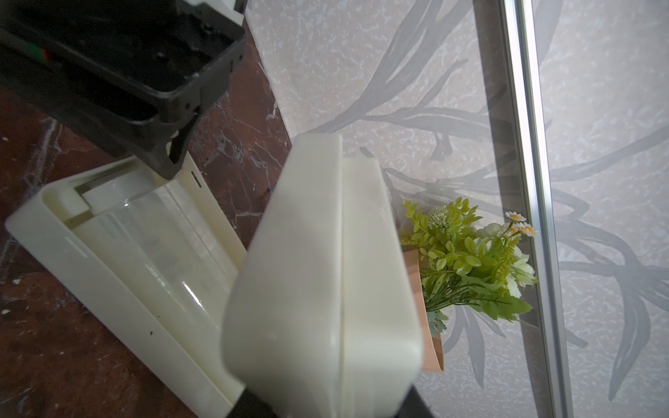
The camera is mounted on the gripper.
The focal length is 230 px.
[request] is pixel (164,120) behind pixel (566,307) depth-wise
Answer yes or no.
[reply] no
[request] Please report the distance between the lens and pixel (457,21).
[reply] 14.4 in
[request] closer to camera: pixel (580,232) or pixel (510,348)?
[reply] pixel (580,232)
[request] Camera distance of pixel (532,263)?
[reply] 17.1 in
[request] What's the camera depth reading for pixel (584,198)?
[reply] 15.5 in
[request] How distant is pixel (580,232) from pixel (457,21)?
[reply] 15.6 in
